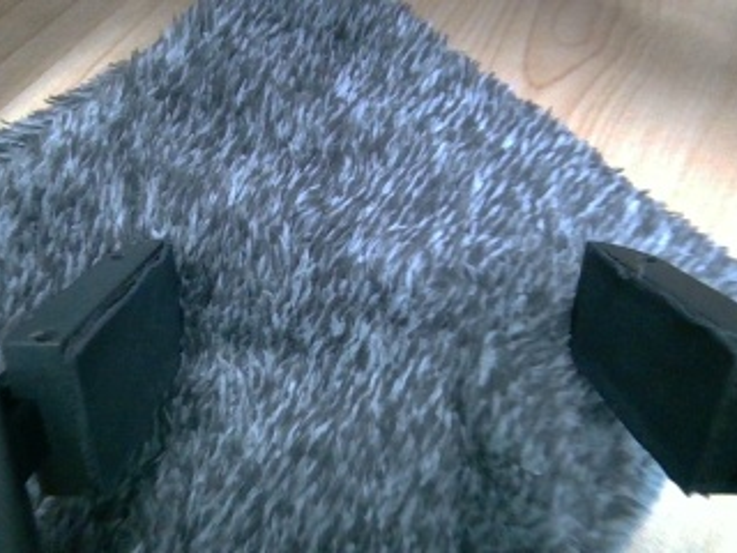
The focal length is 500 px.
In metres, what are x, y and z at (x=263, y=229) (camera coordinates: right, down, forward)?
(-0.021, -0.009, 0.099)

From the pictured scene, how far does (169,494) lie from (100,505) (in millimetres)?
10

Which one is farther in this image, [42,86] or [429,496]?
[42,86]

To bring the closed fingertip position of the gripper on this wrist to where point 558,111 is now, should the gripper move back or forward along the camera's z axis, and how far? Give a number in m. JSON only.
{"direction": "forward", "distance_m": 0.030}

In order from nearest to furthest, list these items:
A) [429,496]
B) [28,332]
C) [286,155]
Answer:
[28,332] → [429,496] → [286,155]

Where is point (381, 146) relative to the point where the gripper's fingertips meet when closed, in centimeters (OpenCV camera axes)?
(0.3, -2.4, 0.2)

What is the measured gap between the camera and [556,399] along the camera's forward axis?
86 mm

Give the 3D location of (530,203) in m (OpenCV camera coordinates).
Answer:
(0.034, -0.015, 0.108)

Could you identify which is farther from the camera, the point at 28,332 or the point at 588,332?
the point at 588,332

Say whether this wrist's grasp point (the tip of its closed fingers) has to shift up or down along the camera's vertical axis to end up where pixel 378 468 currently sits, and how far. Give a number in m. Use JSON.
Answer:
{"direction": "down", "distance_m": 0.038}

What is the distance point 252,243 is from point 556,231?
0.206ft

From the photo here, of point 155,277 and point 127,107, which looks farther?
point 127,107

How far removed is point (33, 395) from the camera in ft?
0.194

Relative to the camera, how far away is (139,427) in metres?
0.072

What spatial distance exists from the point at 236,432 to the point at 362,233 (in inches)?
1.74

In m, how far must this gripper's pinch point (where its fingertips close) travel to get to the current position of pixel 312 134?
0.029

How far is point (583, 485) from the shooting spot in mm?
86

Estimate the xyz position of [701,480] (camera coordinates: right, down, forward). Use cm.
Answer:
(4.4, 2.7, 6.8)

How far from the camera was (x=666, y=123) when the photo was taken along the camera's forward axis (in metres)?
0.140

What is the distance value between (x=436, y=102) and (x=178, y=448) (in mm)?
89

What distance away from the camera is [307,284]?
0.315 feet

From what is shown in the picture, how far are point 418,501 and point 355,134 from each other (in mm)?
75

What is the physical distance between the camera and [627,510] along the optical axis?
3.29 inches

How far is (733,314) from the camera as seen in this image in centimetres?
6.9

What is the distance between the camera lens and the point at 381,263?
0.098 m

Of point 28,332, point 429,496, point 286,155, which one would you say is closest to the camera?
point 28,332
